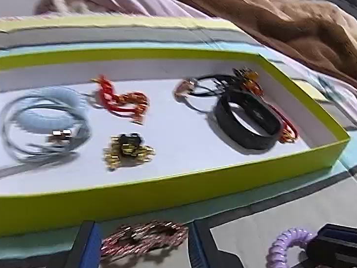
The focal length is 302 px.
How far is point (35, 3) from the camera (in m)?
1.256
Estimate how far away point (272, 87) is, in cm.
30.4
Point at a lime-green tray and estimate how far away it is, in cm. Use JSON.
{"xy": [160, 194], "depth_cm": 16.1}
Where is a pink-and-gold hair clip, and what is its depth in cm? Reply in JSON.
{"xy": [143, 240], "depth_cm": 15.5}
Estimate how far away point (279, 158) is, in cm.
18.3
